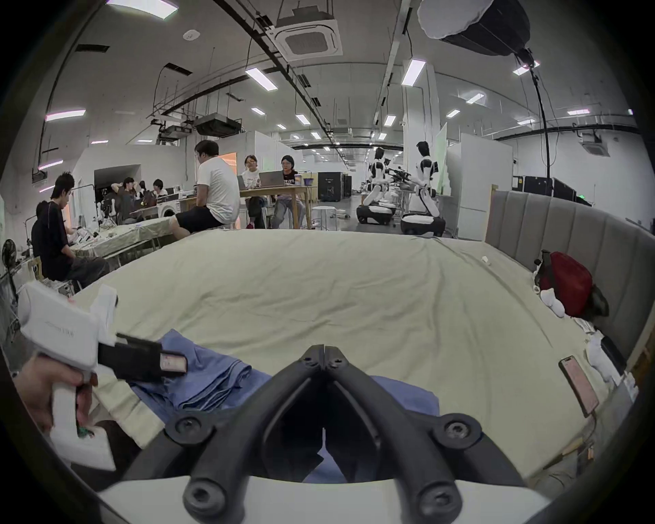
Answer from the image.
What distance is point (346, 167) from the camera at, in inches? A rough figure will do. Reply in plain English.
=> Relative to the camera, point (346, 167) sits at a depth of 290 inches.
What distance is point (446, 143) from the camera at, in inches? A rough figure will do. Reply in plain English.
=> Relative to the camera, point (446, 143) sits at a depth of 102 inches.
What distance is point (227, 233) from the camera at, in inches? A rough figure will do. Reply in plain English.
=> Relative to the camera, point (227, 233) sits at a depth of 45 inches.
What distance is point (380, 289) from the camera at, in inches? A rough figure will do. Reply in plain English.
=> Relative to the camera, point (380, 289) sits at a depth of 20 inches.
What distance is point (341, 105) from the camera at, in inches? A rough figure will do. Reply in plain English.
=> Relative to the camera, point (341, 105) sits at a depth of 238 inches.
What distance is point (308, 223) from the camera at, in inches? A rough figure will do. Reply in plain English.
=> Relative to the camera, point (308, 223) sits at a depth of 102 inches.
